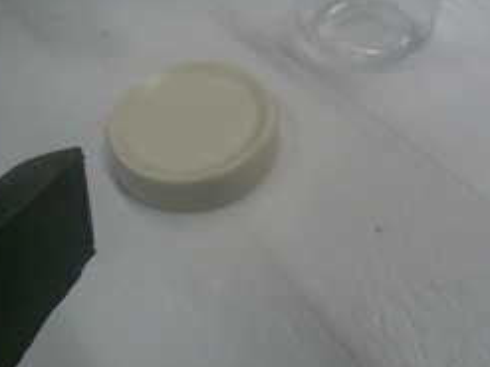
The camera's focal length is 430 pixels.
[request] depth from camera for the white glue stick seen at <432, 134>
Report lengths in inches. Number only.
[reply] not in view
